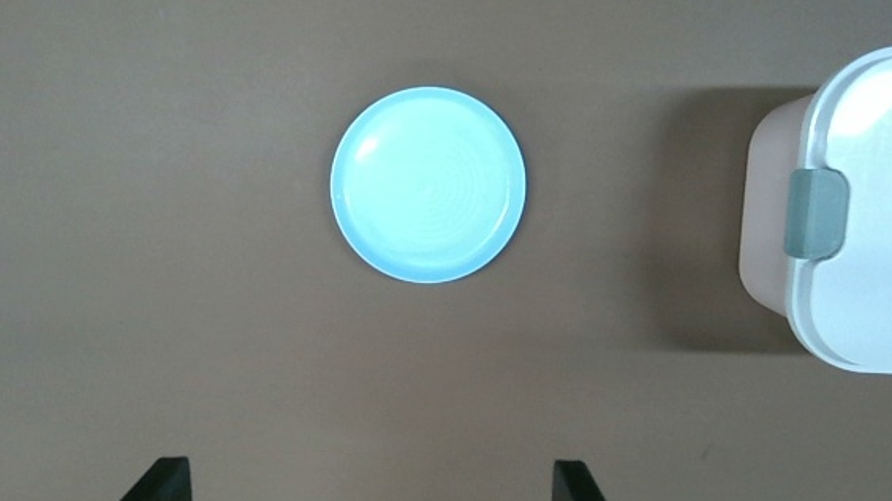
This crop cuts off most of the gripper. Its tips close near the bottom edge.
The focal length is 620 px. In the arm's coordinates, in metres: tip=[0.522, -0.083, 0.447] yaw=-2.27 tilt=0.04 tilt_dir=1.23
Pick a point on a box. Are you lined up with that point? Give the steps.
Box: at (848, 209)
Going straight down, the gripper lands at: (417, 280)
Offset right in the picture ≈ 0.316 m
Offset up in the picture ≈ 0.067 m
Picture right, in the arm's axes = (cos(yaw), sin(yaw)) = (cos(-2.27), sin(-2.27)) = (-0.644, -0.765)
Picture up, in the arm's axes = (-sin(yaw), cos(yaw)) = (0.765, -0.644)
Move = offset right × picture right + offset up × picture up = 0.316 × (-0.644, -0.765) + 0.067 × (0.765, -0.644) = (-0.152, -0.285) m
Goal = tip + move = (0.522, -0.083) + (-0.152, -0.285) = (0.370, -0.368) m
Distance to move = √((-0.152)² + (-0.285)²) = 0.323 m
Lined up (within 0.02 m)? 0.323 ≥ 0.02, so no
